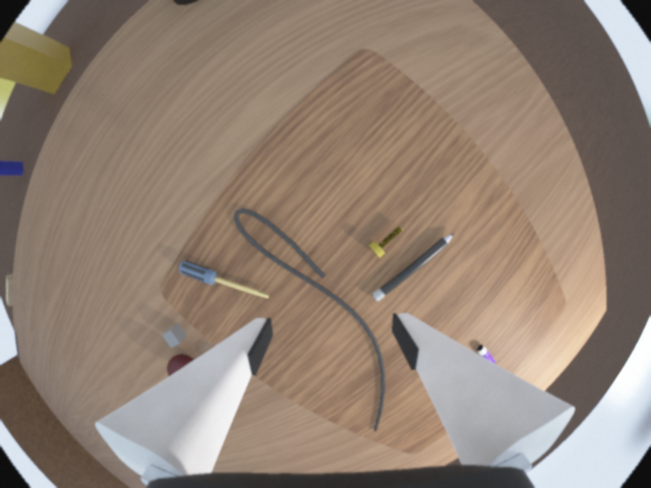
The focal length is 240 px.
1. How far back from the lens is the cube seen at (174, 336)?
20.9 cm
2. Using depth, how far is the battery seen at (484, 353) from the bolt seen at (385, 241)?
19.4 cm
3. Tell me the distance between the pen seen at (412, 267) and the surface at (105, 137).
39.9 cm
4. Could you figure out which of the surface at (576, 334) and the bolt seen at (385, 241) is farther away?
The surface at (576, 334)
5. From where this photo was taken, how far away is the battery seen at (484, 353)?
21.9 cm
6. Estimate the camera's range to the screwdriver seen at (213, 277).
20.4 cm
